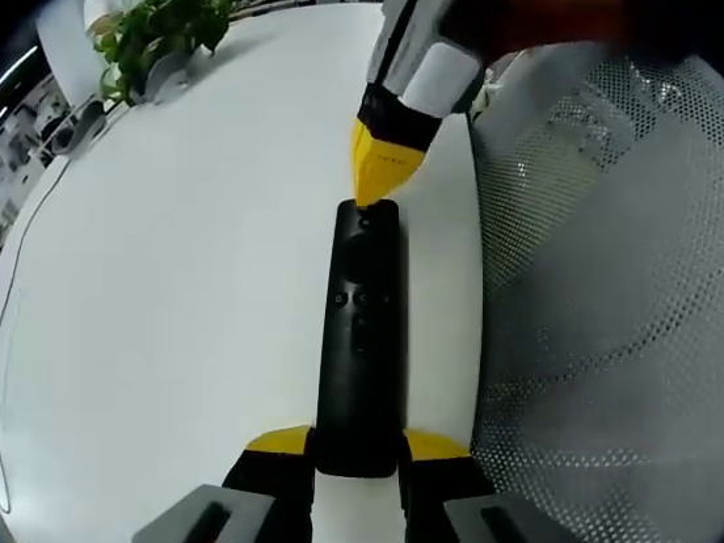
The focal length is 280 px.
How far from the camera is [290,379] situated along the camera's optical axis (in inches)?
5.12

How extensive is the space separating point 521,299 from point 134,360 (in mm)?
244

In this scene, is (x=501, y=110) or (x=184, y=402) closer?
(x=184, y=402)

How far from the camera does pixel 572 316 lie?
0.100 meters

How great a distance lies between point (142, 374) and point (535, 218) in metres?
0.262

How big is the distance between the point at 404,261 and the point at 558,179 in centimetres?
10.6

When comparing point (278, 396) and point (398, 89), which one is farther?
point (278, 396)

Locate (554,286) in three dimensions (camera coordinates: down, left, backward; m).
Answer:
(0.006, -0.097, -0.115)

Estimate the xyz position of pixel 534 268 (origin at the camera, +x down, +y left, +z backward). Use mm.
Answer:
(-3, -94, -130)

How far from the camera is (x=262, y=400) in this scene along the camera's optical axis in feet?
0.409

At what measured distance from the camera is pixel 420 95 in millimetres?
77

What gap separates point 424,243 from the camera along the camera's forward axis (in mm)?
166

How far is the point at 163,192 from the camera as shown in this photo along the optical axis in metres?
0.203

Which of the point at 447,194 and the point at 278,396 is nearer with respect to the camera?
the point at 278,396

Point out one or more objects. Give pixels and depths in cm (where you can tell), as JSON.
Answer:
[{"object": "potted green plant", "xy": [163, 26]}, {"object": "white table", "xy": [190, 282], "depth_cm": 15.7}, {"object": "long black remote control", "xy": [361, 335], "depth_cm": 12.4}]

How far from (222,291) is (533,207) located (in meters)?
0.195

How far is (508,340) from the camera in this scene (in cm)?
13.1

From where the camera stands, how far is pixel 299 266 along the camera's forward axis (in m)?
0.160
